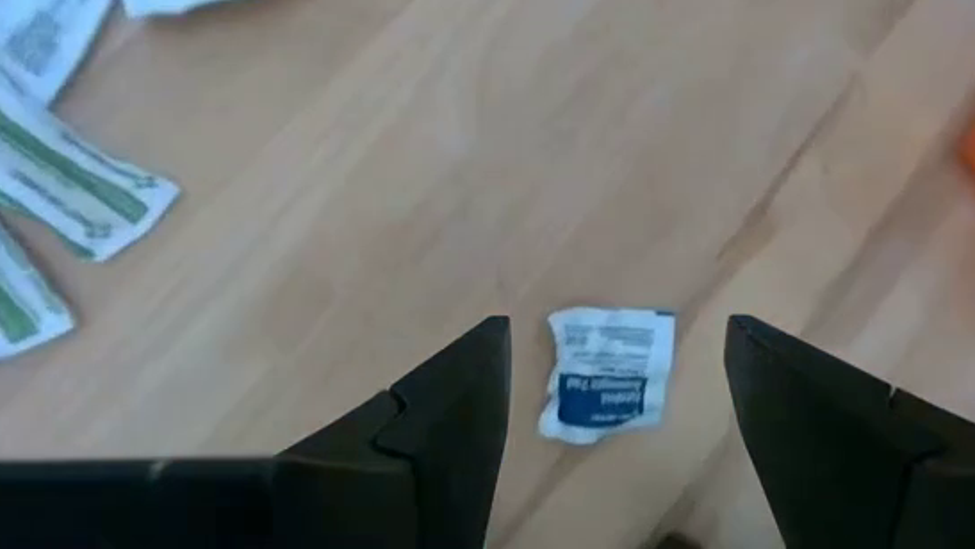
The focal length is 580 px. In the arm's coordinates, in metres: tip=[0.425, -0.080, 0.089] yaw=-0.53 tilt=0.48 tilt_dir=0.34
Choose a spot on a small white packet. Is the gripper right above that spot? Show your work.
Small white packet: pixel (606, 385)
Spot straight below the gripper: (510, 293)
Error right in the picture ≈ 0.034 m
Error up in the picture ≈ -0.034 m
Picture right, in the arm's axes = (cos(yaw), sin(yaw)) = (cos(-0.53), sin(-0.53)) = (0.863, -0.506)
Picture up, in the arm's axes = (-sin(yaw), cos(yaw)) = (0.506, 0.863)
Move = error right · picture right + error up · picture up = 0.034 · (0.863, -0.506) + (-0.034) · (0.506, 0.863) = (0.012, -0.047) m
Goal = tip + move = (0.425, -0.080) + (0.012, -0.047) = (0.437, -0.127) m
Length of the move = √(0.012² + (-0.047)²) = 0.049 m
Lined up (within 0.02 m)? 0.049 ≥ 0.02, so no
